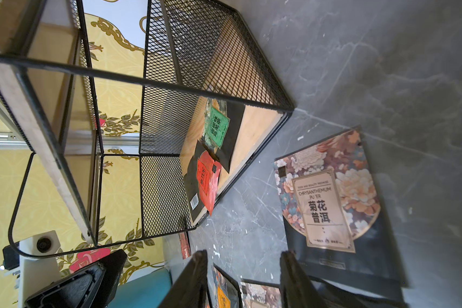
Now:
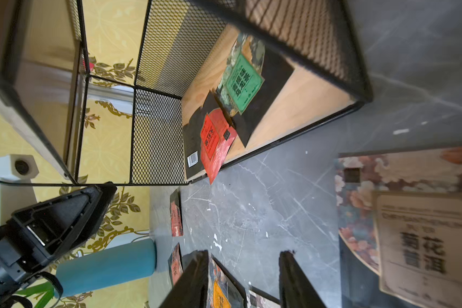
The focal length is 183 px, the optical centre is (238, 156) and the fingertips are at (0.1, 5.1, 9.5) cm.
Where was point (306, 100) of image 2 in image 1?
[256, 124]
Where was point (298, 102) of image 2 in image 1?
[252, 126]
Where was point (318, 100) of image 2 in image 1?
[262, 121]
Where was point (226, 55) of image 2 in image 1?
[203, 111]
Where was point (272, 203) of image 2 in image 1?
[246, 205]
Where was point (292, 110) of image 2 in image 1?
[250, 133]
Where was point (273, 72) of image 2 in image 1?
[232, 109]
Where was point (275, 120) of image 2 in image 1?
[242, 144]
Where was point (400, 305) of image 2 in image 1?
[317, 252]
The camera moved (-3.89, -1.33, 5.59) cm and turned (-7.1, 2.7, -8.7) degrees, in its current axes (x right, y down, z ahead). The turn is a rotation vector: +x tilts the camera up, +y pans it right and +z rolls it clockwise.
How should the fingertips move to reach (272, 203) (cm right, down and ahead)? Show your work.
In image 1: (246, 205)
Lens distortion: small
With the camera's turn undone = (246, 205) rotated by (7.1, -2.7, 8.7) degrees = (232, 181)
Parallax in x = 232 - 272 = -40 px
Pixels from centre = 232 - 238 = -6 px
Depth = (focal length * move right - pixels from centre * move ahead) / parallax = (183 * (-3.89) - (-6) * 5.59) / (-40) = (-711.87 - (-33.54)) / (-40) = -678.33 / (-40) = 17.0 cm
Right of the camera: about 3.1 cm
Down from the camera: about 4.0 cm
From the fingertips = (right, down, depth) - fingertips = (3.1, 4.0, 17.0) - (0.1, 5.1, 9.5) = (3.0, -1.1, 7.5) cm
Would the fingertips close on that exact spot? no
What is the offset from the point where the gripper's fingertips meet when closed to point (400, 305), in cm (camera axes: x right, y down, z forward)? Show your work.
In image 1: (317, 252)
Lens distortion: small
With the camera's turn undone = (317, 252) rotated by (7.1, -2.7, 8.7) degrees = (290, 233)
Parallax in x = 290 - 400 = -110 px
Pixels from centre = 290 - 238 = 52 px
Depth = (focal length * move right - pixels from centre * move ahead) / parallax = (183 * (-3.89) - 52 * 5.59) / (-110) = (-711.87 - 290.68) / (-110) = -1002.55 / (-110) = 9.1 cm
Right of the camera: about 8.0 cm
Down from the camera: about 6.9 cm
From the fingertips = (right, down, depth) - fingertips = (8.0, 6.9, 9.1) - (0.1, 5.1, 9.5) = (7.9, 1.8, -0.4) cm
Would the fingertips close on that exact spot? no
